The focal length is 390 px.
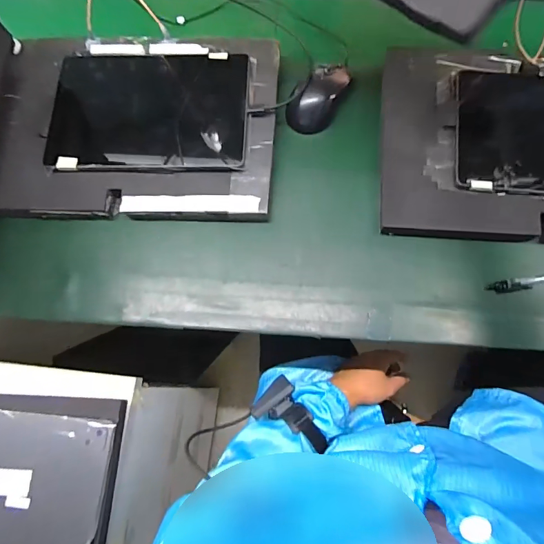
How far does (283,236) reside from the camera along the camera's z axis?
48.6 centimetres

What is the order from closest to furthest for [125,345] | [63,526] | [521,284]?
[521,284] → [63,526] → [125,345]

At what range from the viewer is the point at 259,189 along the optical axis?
478mm

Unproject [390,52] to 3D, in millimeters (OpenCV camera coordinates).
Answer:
(161, -297, 511)

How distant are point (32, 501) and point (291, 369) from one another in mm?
370

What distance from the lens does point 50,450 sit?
0.525 m

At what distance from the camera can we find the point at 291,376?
58.1 centimetres

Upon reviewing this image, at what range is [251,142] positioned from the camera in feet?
1.609

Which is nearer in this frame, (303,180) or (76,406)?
(303,180)

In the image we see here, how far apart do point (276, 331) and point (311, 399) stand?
137mm

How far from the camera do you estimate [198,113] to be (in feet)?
1.655

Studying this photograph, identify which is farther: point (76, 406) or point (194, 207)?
point (76, 406)

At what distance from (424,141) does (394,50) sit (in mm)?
143

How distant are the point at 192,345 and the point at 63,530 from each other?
0.381 metres

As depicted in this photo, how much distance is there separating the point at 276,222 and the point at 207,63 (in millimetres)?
233

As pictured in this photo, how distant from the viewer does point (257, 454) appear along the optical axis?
0.479m

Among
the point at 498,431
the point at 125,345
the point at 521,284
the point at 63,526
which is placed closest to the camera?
the point at 521,284

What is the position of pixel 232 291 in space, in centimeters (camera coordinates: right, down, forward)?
(-4.7, 2.4, 47.3)

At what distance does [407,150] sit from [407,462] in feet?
1.179

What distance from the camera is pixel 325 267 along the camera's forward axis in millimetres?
472

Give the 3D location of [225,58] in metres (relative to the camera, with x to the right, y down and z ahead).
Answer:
(-0.061, -0.283, 0.518)

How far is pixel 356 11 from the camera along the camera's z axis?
0.503 m

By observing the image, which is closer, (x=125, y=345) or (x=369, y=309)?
(x=369, y=309)
